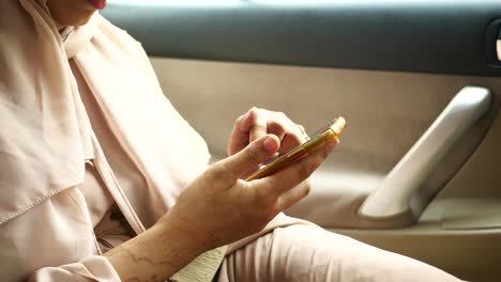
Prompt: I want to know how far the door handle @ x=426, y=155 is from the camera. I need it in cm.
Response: Approximately 164.0 cm.

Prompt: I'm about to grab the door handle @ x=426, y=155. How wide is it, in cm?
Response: Somewhere near 3.8 cm.

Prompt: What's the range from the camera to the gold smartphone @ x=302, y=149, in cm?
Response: 120.4 cm, roughly.

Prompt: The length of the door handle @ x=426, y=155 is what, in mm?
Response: Best guess, 215 mm.

